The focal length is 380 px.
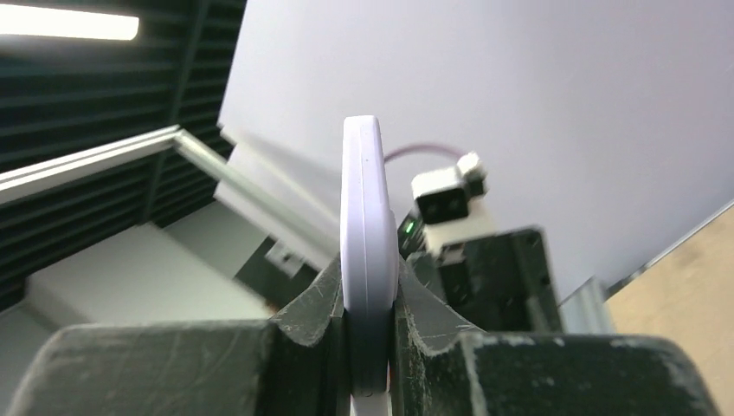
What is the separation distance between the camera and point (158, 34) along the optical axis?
225.8 cm

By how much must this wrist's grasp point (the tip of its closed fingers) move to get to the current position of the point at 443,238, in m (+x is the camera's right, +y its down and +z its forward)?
(0.059, -0.005, 0.160)

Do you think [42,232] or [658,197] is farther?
[42,232]

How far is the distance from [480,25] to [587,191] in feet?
1.13

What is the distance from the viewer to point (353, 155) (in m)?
0.11

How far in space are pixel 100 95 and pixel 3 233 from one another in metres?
1.00

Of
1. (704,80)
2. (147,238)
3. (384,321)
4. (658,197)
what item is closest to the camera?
(384,321)

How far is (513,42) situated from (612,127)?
21.3 centimetres

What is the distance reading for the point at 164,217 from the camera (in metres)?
3.50

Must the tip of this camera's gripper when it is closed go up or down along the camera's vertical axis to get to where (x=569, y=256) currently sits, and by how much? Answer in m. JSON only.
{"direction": "down", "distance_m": 0.057}

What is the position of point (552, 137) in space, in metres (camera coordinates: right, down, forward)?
(0.311, -0.132, 0.650)

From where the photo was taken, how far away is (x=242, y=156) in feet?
3.38

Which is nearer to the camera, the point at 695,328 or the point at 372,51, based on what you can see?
the point at 695,328

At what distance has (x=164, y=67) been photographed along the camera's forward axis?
242.3 centimetres

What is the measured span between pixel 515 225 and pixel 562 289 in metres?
0.17

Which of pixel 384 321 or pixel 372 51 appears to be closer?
pixel 384 321

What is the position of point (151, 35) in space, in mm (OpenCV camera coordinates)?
(-1329, -1055, 2214)

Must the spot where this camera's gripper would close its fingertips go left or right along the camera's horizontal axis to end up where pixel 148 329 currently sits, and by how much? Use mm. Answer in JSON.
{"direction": "left", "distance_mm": 19}

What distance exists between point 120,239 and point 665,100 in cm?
357.8

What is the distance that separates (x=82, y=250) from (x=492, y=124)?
3.30 meters

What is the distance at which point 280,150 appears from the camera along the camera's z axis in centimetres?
95.3

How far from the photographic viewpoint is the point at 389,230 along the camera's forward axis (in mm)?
94

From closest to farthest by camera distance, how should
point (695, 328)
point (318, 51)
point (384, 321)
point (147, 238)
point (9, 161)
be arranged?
point (384, 321) → point (695, 328) → point (318, 51) → point (9, 161) → point (147, 238)

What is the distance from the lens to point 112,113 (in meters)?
2.32

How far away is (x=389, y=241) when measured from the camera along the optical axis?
0.305 ft

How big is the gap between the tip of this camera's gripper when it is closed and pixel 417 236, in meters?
0.23

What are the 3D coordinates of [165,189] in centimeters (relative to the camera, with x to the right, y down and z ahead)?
(-182.3, -20.9, 326.9)
